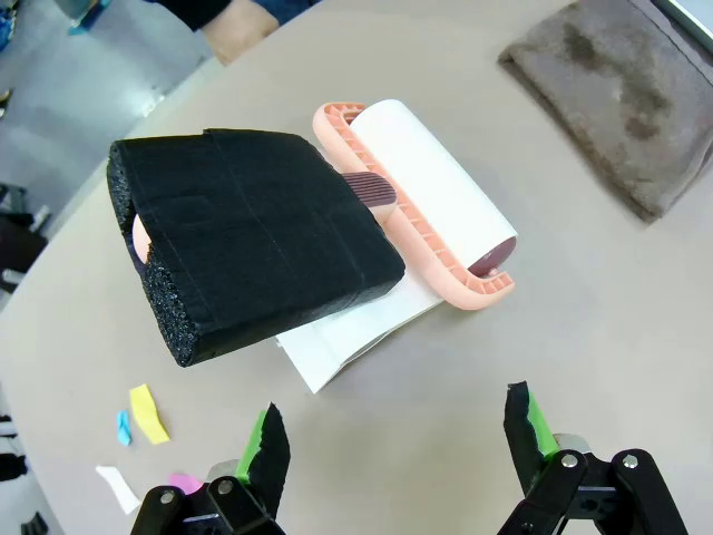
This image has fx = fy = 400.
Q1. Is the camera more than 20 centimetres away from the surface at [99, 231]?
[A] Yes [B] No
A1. [A]

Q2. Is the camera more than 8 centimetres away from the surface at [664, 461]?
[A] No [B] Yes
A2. [B]

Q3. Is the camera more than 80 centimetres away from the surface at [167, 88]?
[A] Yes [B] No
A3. [A]

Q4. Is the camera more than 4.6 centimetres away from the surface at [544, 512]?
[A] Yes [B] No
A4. [A]

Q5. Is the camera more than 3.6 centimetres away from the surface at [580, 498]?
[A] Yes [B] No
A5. [A]

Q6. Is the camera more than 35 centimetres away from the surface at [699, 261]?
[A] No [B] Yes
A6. [A]

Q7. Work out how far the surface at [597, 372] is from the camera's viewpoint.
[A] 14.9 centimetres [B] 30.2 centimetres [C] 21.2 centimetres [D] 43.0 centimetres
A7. [C]

